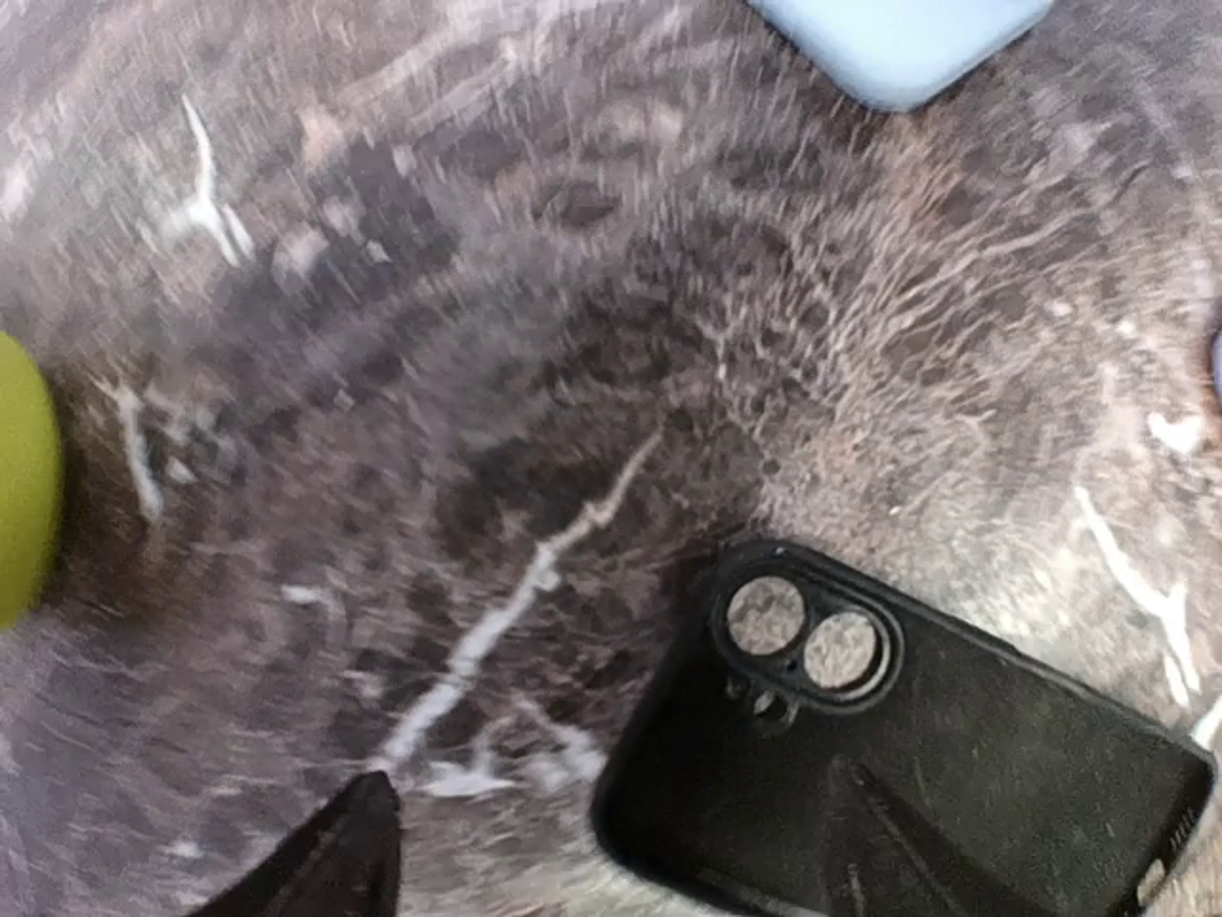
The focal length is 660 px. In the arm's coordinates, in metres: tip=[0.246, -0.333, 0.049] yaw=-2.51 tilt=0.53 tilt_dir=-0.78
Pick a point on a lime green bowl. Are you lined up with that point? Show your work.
Lime green bowl: pixel (31, 463)
Going straight down, the gripper lands at: (627, 738)
Gap right in the picture ≈ -0.149 m
Gap up in the picture ≈ 0.059 m
Picture right, in the arm's axes = (cos(yaw), sin(yaw)) = (cos(-2.51), sin(-2.51)) = (-0.807, -0.590)
Picture up, in the arm's axes = (-sin(yaw), cos(yaw)) = (0.590, -0.807)
Move = gap right · picture right + gap up · picture up = -0.149 · (-0.807, -0.590) + 0.059 · (0.590, -0.807) = (0.155, 0.040) m
Target = tip + move = (0.246, -0.333) + (0.155, 0.040) = (0.401, -0.293) m
Length of the move = √(0.155² + 0.040²) = 0.160 m
Lined up (within 0.02 m)? 0.160 ≥ 0.02, so no
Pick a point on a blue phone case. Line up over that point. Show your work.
Blue phone case: pixel (892, 52)
Going straight down, the gripper lands at: (627, 738)
Gap right in the picture ≈ 0.067 m
Gap up in the picture ≈ 0.147 m
Picture right, in the arm's axes = (cos(yaw), sin(yaw)) = (cos(-2.51), sin(-2.51)) = (-0.807, -0.590)
Picture up, in the arm's axes = (-sin(yaw), cos(yaw)) = (0.590, -0.807)
Move = gap right · picture right + gap up · picture up = 0.067 · (-0.807, -0.590) + 0.147 · (0.590, -0.807) = (0.033, -0.158) m
Target = tip + move = (0.246, -0.333) + (0.033, -0.158) = (0.279, -0.491) m
Length of the move = √(0.033² + (-0.158)²) = 0.161 m
Lined up already (within 0.02 m)? 0.161 ≥ 0.02, so no
